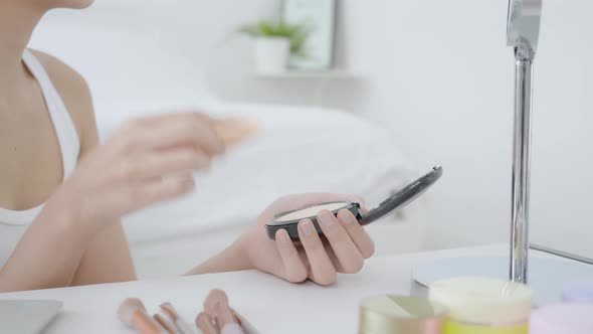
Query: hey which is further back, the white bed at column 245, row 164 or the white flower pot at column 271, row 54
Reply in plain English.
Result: Of the two, the white bed at column 245, row 164 and the white flower pot at column 271, row 54, the farther is the white flower pot.
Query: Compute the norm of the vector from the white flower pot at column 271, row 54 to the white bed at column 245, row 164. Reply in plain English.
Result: The vector from the white flower pot at column 271, row 54 to the white bed at column 245, row 164 has a length of 154.6 centimeters.
